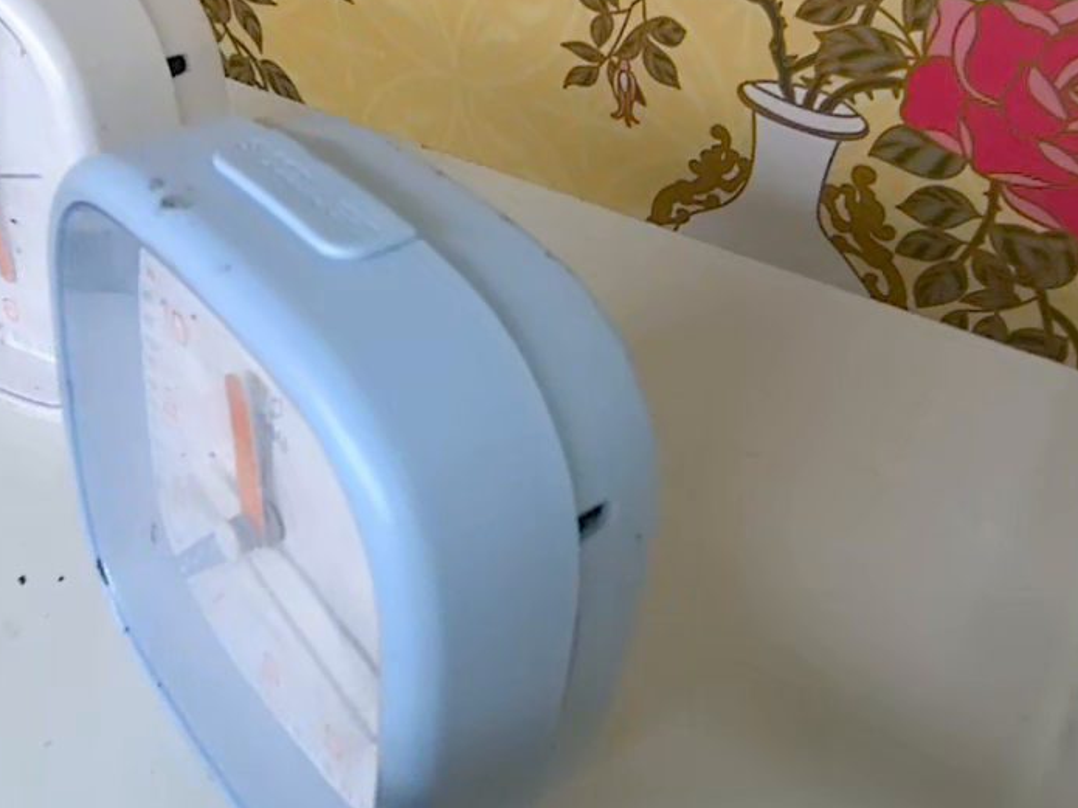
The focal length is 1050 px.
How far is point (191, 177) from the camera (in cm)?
13.2
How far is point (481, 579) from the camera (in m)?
0.116
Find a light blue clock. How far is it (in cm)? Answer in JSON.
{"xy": [362, 447], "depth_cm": 11.2}
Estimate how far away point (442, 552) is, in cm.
11.3
